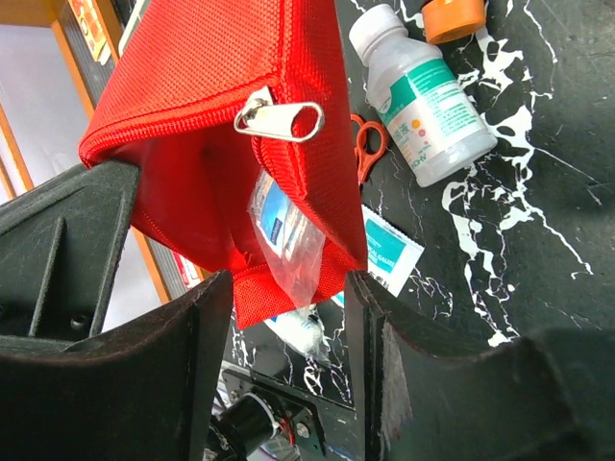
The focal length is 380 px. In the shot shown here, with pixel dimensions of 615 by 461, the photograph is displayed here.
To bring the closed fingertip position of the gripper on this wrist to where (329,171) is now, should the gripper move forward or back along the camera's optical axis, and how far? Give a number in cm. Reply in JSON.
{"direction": "back", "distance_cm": 3.3}

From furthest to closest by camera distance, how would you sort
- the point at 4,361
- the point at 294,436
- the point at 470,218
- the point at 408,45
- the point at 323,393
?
the point at 294,436
the point at 323,393
the point at 470,218
the point at 408,45
the point at 4,361

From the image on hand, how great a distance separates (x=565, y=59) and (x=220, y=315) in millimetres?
196

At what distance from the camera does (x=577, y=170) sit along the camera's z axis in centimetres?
18.9

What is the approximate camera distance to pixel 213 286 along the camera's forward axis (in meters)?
0.118

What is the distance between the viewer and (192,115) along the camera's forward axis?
0.106 m

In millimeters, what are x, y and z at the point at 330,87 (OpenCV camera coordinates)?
(6, -43, 111)

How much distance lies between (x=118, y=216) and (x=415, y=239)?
19.2cm

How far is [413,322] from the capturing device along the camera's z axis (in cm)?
9.0

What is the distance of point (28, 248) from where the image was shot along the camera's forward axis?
147mm

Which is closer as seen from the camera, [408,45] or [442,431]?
[442,431]

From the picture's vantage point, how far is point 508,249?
22.5cm

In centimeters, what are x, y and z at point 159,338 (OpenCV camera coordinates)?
(-3.1, 2.2, 7.7)

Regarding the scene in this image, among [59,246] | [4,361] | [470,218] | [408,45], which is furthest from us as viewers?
[470,218]

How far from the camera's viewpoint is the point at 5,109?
1.766 ft

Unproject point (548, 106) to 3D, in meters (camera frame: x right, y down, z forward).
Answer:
(0.122, -0.065, 0.190)

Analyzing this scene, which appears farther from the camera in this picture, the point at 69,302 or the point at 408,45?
the point at 408,45

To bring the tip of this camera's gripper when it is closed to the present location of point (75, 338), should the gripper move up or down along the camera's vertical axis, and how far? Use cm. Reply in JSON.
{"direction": "down", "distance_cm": 2.7}

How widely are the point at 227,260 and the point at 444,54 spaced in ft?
0.559

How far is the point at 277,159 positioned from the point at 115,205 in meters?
0.083

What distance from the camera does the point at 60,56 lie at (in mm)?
577

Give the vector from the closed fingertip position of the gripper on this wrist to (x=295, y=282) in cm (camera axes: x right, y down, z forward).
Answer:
(0.2, 0.7, 3.4)

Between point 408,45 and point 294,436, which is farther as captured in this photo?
point 294,436

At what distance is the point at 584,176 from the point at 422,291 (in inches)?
5.00

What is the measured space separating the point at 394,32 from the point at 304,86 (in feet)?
0.435

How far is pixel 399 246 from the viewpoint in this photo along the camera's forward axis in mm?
277

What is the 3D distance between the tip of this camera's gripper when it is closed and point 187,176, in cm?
6.7
